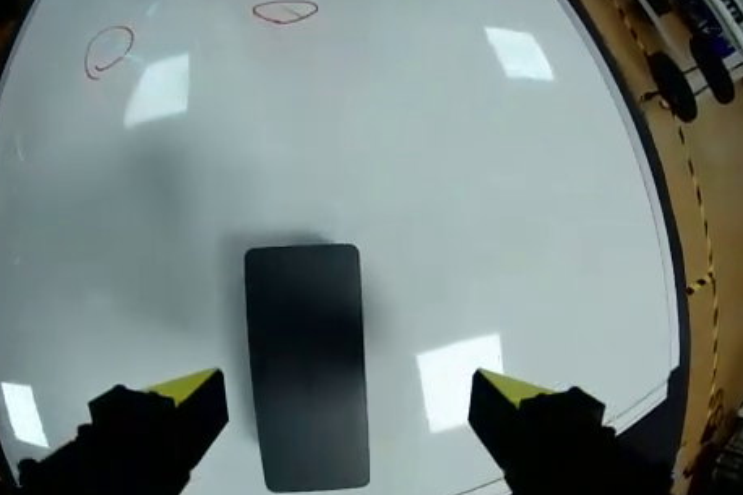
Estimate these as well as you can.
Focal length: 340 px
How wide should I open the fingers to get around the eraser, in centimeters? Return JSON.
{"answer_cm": 4.7}
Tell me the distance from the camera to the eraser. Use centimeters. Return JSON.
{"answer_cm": 13.2}
